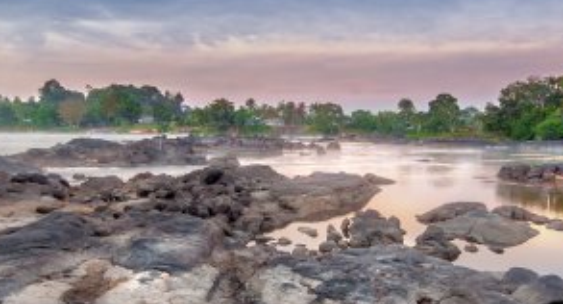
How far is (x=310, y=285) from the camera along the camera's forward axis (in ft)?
38.7

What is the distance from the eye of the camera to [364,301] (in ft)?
34.6

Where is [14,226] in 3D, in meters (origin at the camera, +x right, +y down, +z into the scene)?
(-8.90, 2.52, 17.84)

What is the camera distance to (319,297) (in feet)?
36.4

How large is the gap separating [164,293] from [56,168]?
141ft

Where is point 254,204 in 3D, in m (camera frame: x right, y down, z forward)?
(-1.22, 2.49, 24.60)

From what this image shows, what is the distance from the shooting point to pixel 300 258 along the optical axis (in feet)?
45.4

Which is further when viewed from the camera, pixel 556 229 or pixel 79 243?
pixel 556 229

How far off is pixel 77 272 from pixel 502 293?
9.19 metres

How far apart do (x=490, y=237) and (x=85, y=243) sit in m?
13.2

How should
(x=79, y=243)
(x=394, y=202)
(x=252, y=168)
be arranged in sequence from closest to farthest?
(x=79, y=243) → (x=394, y=202) → (x=252, y=168)

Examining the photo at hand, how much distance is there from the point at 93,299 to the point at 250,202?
14.1 meters

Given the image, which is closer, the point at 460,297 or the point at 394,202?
the point at 460,297

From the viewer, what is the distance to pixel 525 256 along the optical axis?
1681 centimetres

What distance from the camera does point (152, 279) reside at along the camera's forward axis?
11865 millimetres

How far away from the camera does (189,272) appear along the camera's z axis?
12.7m

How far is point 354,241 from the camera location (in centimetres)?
1782

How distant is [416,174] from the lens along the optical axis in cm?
4448

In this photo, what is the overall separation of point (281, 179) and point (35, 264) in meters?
20.6

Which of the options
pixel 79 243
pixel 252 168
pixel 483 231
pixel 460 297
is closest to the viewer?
pixel 460 297

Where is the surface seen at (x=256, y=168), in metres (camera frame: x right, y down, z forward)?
(-1.64, 1.21, 35.73)

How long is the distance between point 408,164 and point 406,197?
1002 inches

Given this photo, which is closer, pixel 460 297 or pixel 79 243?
pixel 460 297
